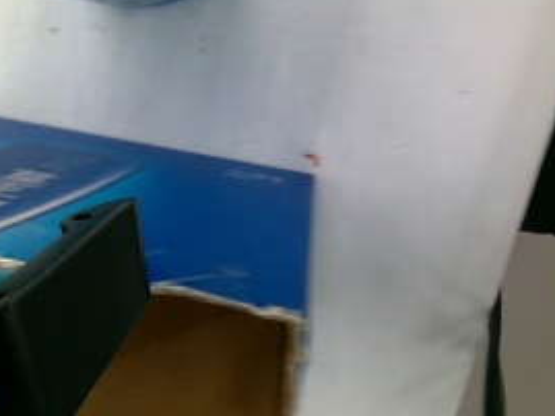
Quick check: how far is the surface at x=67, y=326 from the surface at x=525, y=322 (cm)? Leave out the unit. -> 112.1
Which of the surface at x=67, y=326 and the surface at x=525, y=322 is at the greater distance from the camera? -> surface at x=525, y=322
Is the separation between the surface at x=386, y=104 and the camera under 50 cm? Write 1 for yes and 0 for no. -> 1
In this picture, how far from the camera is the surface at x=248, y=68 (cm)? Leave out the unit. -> 27.1
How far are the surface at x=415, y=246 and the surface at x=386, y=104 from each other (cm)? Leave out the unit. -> 9.8
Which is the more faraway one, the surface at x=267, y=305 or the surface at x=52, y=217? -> surface at x=52, y=217
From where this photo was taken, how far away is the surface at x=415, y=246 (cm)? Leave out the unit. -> 29.8
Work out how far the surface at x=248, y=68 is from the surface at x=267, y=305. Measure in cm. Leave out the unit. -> 17.7
